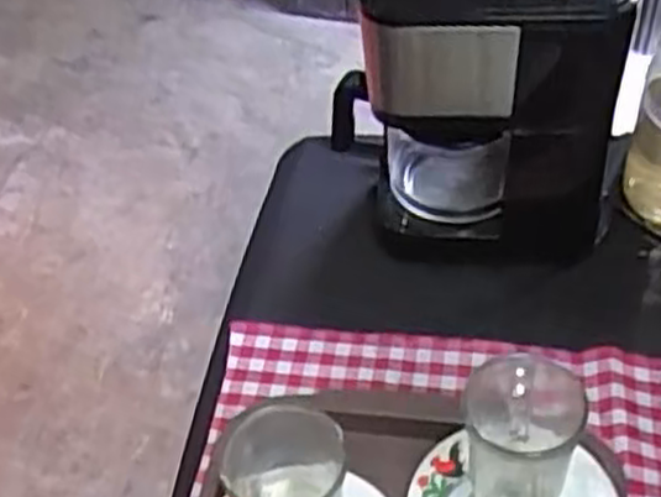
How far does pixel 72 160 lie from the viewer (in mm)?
1846

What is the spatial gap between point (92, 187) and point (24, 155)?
0.165 m

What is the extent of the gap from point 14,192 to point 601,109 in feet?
4.270

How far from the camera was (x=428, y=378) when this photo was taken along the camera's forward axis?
2.431 feet

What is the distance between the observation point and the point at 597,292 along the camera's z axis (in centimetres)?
81.0

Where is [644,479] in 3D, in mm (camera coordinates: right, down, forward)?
(229, 168, 664)

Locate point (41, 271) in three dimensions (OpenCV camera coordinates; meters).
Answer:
(-0.516, 0.044, 1.704)

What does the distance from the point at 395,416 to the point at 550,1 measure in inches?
12.34

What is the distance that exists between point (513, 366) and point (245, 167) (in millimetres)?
1276

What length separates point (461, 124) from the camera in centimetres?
70.0

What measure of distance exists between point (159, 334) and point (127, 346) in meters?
0.057

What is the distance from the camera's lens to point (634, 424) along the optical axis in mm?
699

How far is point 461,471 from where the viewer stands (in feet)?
2.197

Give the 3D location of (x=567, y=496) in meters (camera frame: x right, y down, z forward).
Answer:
(0.170, 0.177, 0.652)

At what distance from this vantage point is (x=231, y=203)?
5.774 feet

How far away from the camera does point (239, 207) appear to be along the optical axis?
175.0cm

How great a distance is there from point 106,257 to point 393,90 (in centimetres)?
112.2

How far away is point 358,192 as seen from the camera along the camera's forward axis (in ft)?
2.954
